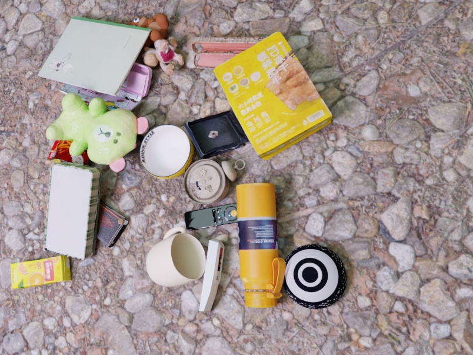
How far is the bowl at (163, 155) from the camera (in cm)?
116.7
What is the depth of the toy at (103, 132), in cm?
119.0
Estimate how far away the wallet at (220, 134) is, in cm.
113.7
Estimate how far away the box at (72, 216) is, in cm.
119.3
